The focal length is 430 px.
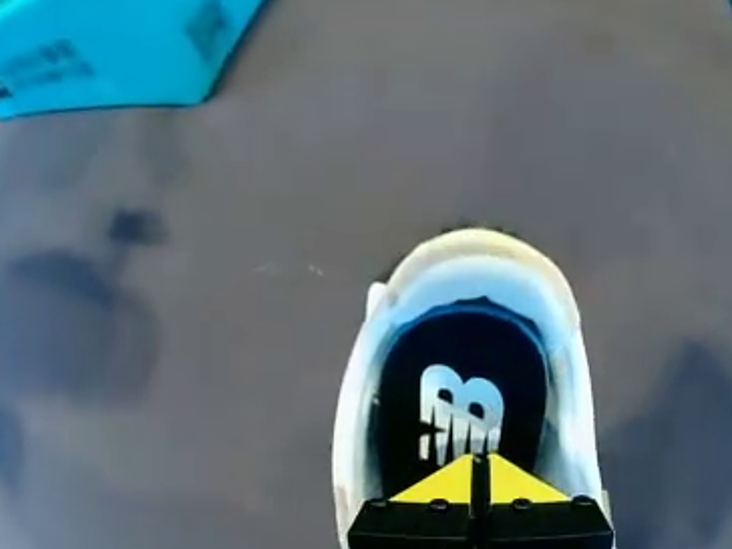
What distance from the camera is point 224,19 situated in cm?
24.5

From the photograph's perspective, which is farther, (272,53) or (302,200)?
(272,53)

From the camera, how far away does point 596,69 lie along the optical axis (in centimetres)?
23.3

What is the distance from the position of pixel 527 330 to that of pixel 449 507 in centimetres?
5.5

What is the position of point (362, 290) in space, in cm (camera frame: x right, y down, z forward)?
(-0.2, 0.8, 22.3)

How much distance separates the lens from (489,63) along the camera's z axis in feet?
0.80

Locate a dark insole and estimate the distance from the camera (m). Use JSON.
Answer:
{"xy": [459, 399], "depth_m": 0.127}

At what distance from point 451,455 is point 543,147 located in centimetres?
18.3

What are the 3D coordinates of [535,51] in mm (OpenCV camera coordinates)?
(104, -154, 241)

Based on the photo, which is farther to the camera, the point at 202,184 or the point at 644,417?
the point at 202,184

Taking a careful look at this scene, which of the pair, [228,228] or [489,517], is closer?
[489,517]

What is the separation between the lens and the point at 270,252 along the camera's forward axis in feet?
0.77

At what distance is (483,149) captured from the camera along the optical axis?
23.0cm

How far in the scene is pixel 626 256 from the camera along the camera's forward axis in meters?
0.21

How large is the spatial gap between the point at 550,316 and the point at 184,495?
0.23m

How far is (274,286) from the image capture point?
23.1 cm

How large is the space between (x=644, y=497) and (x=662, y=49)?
32.1cm

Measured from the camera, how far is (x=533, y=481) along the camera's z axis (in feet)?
0.29
